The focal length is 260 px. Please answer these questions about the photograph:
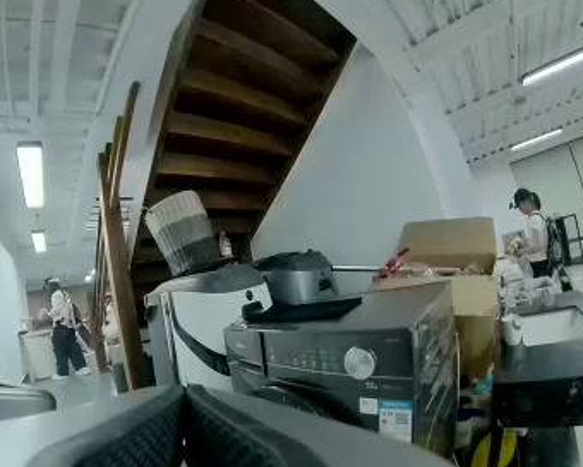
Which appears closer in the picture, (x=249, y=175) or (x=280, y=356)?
(x=280, y=356)

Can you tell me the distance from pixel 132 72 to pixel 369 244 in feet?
6.451

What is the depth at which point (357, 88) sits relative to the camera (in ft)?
6.437

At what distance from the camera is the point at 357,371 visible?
1.710ft

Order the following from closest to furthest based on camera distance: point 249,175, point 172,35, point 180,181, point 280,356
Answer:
point 280,356, point 172,35, point 180,181, point 249,175

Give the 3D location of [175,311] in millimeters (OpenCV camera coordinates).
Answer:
(-548, 385, 1139)

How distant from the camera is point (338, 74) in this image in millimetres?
1933

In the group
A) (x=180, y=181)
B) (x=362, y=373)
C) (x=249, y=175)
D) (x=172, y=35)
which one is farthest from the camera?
(x=249, y=175)

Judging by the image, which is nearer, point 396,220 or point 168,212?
point 168,212

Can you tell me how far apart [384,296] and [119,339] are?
1.908 meters

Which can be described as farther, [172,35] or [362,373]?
[172,35]

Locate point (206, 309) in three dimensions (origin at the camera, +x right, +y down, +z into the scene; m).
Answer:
(-0.369, 0.347, 1.097)

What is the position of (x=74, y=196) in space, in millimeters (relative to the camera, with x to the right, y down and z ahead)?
(-2553, -529, 2394)

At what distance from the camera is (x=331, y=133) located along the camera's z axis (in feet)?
6.854

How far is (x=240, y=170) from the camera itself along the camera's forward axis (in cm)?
200.9

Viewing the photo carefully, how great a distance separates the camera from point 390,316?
597mm

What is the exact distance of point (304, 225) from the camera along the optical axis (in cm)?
226.3

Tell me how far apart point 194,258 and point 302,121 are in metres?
1.420

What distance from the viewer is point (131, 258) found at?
1732mm

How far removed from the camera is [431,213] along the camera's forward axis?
5.897 feet

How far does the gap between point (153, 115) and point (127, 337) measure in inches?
63.69

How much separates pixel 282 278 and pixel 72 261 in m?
3.927

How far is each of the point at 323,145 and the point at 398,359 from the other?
1.892m
